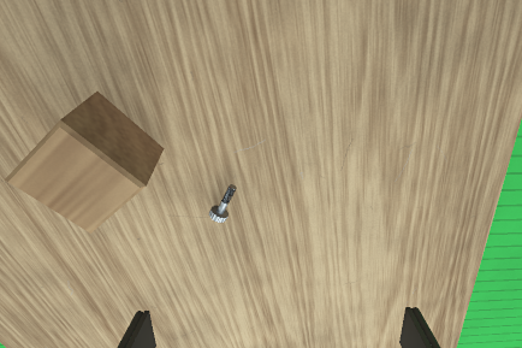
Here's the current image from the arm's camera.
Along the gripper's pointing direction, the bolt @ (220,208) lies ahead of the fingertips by 43 mm.
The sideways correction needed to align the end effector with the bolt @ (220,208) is 28 mm to the left.
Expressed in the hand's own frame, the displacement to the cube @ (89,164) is 66 mm to the left, 70 mm up and 5 mm forward.
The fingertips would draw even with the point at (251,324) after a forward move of 70 mm.
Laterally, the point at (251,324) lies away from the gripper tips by 17 mm to the left.
